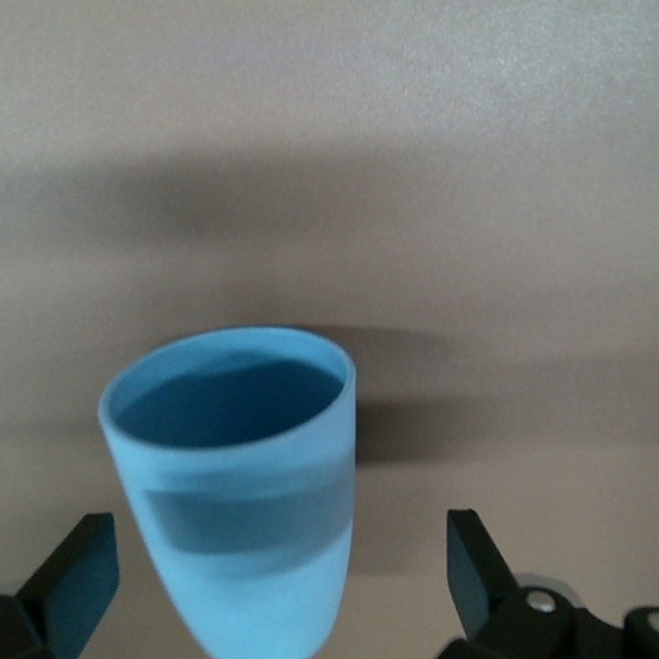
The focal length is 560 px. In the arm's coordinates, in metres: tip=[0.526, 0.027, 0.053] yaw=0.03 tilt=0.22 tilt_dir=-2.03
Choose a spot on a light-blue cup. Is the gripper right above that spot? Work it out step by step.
Light-blue cup: at (231, 424)
Where the gripper would land: (283, 523)
Error right in the image: about -0.027 m
Error up in the image: about 0.005 m
Image right, in the arm's axes = (cos(yaw), sin(yaw)) = (cos(0.03), sin(0.03)) = (1.000, 0.030)
Image up, in the arm's axes = (-sin(yaw), cos(yaw)) = (-0.030, 1.000)
Move = error right * image right + error up * image up = -0.027 * (1.000, 0.030) + 0.005 * (-0.030, 1.000) = (-0.027, 0.004) m
Goal = tip + move = (0.526, 0.027) + (-0.027, 0.004) = (0.499, 0.031) m
Distance to move = sqrt((-0.027)^2 + 0.004^2) = 0.027 m
Lined up (within 0.02 m)? 0.027 >= 0.02, so no
